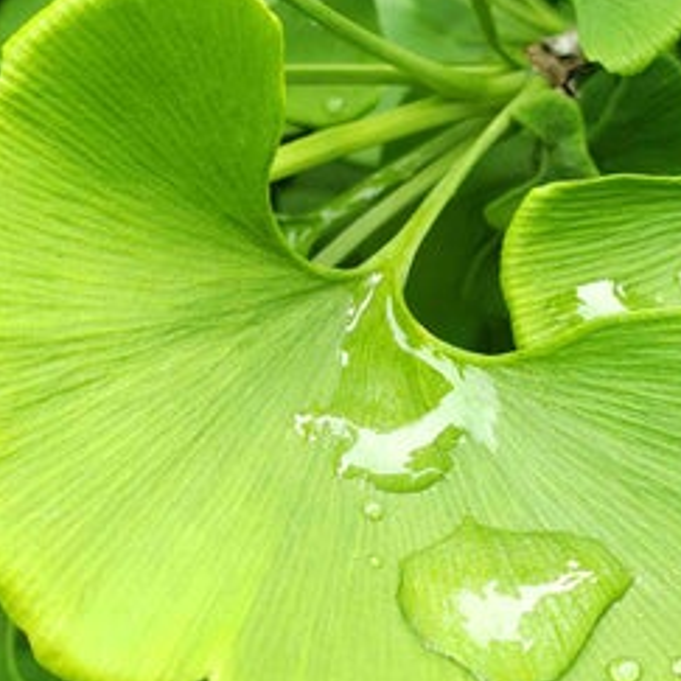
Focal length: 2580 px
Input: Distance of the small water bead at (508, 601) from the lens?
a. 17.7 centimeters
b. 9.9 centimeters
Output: a
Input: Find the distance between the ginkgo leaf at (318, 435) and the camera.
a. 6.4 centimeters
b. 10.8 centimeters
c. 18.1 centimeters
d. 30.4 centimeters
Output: c
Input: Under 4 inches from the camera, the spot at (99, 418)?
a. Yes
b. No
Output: b
